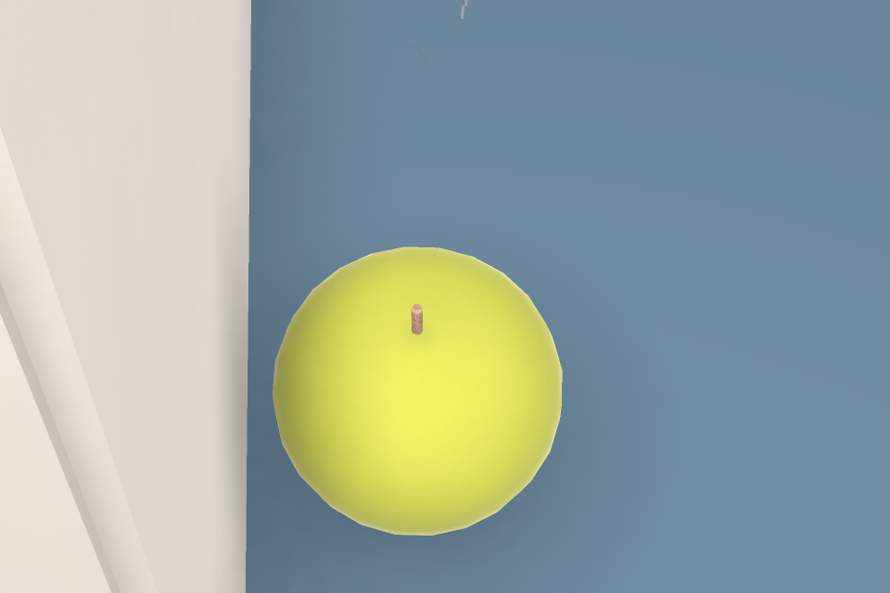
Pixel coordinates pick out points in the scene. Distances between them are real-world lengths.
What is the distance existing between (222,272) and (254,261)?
81 mm

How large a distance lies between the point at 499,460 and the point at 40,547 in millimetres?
185

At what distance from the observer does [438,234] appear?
547 millimetres

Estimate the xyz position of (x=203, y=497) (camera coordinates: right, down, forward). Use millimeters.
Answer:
(-47, 39, 402)

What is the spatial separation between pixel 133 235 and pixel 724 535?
24.2cm

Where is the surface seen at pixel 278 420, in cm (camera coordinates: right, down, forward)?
(-3.9, 2.9, 48.2)

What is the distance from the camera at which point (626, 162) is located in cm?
55.8

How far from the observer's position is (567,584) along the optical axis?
1.647ft

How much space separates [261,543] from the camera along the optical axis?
506 millimetres

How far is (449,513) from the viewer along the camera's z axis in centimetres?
47.2

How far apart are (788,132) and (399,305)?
149mm

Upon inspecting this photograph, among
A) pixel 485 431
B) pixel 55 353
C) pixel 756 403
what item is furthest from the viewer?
pixel 756 403

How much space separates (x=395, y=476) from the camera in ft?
1.52

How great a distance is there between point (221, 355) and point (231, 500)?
37 millimetres

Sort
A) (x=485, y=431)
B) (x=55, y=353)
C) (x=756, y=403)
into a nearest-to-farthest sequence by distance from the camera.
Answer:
(x=55, y=353), (x=485, y=431), (x=756, y=403)

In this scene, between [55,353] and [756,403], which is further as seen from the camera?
[756,403]

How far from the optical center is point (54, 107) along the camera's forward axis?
0.24 m

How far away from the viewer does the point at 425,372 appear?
459 millimetres

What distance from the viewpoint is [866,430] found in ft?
1.71

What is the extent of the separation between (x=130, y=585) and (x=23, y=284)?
0.323ft

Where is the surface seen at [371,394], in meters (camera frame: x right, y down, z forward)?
(-0.016, 0.022, 0.460)
